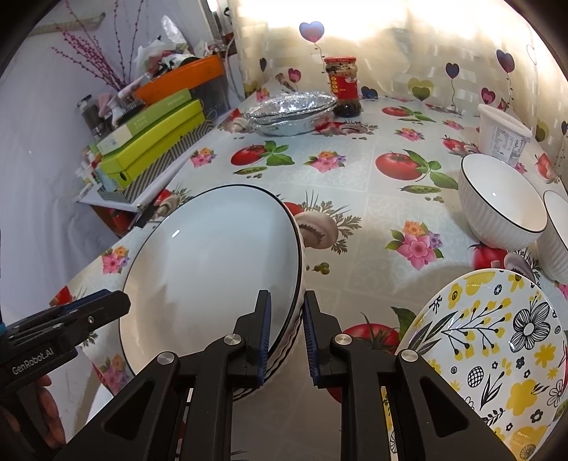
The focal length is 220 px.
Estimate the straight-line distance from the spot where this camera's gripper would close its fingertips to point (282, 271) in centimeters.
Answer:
2.0

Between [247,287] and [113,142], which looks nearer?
[247,287]

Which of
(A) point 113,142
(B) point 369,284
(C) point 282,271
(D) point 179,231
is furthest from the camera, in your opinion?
(A) point 113,142

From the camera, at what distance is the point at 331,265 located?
0.19 meters

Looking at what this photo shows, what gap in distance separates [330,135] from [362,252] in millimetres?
250

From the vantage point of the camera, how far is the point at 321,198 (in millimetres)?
248

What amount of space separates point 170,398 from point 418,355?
8.9 centimetres

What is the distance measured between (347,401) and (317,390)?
98mm

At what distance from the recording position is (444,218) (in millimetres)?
191

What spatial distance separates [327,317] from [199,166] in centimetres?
38.3

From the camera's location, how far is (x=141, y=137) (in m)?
0.36

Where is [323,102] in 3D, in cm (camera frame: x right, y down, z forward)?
(8.6, -29.8, 39.4)

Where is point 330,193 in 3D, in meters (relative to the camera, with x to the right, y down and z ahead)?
(0.056, -0.057, 0.251)

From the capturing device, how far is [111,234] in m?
0.86

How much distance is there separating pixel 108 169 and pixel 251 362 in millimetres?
548

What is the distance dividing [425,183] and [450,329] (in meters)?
0.19

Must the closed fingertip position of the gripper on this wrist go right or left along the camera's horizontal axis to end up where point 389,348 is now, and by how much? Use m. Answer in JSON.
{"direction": "right", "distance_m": 0.078}

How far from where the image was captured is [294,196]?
261 millimetres

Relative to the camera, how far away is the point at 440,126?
12.78 inches

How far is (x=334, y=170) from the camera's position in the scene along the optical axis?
0.28 m

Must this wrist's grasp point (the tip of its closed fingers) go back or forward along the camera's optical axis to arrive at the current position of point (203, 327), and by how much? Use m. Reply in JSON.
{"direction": "forward", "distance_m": 0.019}

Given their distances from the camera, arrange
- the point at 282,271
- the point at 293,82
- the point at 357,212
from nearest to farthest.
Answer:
the point at 282,271 < the point at 357,212 < the point at 293,82

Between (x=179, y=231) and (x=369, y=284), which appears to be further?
(x=179, y=231)

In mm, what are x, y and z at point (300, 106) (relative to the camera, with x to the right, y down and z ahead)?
(40, -310, 435)

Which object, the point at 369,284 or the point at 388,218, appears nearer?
the point at 369,284

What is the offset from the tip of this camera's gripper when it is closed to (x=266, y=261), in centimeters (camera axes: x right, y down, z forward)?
(-1.3, -2.2, 2.1)

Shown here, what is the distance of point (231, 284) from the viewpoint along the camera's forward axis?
0.16m
